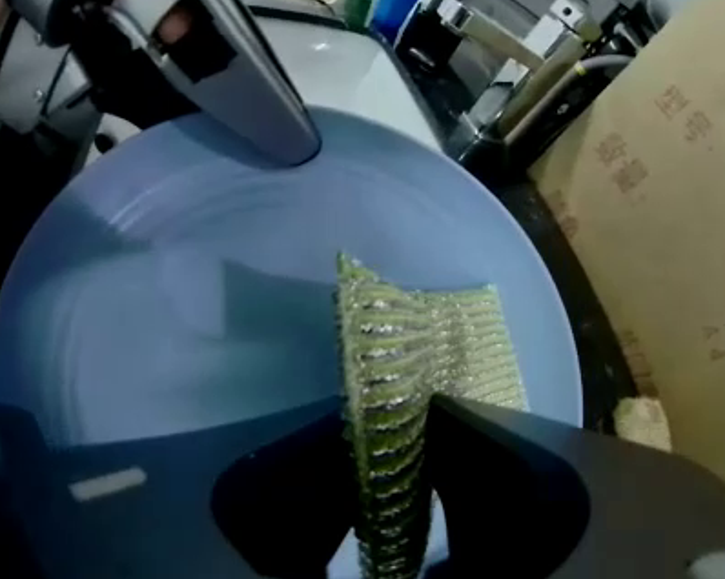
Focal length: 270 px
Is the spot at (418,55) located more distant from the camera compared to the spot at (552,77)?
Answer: yes
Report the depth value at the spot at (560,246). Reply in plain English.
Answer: The spot at (560,246) lies at roughly 0.236 m from the camera.
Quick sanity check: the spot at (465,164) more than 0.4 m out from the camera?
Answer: no
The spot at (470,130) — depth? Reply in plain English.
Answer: The depth of the spot at (470,130) is 0.260 m.
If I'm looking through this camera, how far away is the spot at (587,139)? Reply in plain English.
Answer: The camera sees the spot at (587,139) at a depth of 0.196 m.
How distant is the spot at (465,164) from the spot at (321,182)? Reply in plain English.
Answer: A string stretched from the spot at (321,182) to the spot at (465,164) would measure 0.171 m.
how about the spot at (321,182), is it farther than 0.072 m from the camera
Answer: yes
